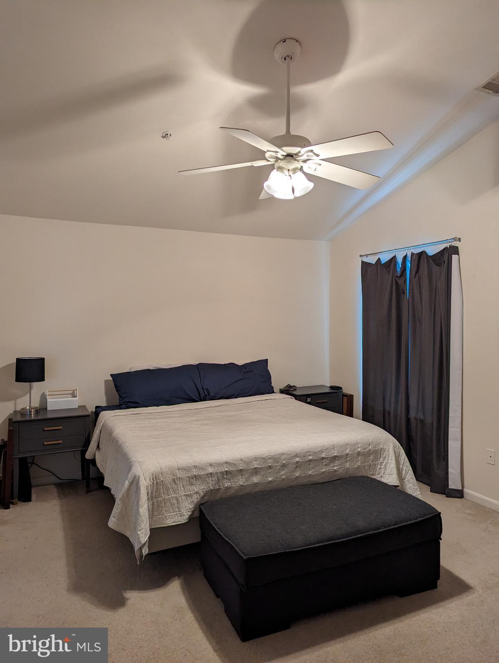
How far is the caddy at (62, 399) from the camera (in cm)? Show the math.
Opposite edges: (46, 400), (78, 398)
Physical size ~ 29.1 cm
Apparent size = sqrt((78 - 46)**2 + (400 - 398)**2) = 32 px
Focal length ~ 460 px
Distance = focal length * physical size / apparent size = 460 * 29.1 / 32 = 418.3 cm
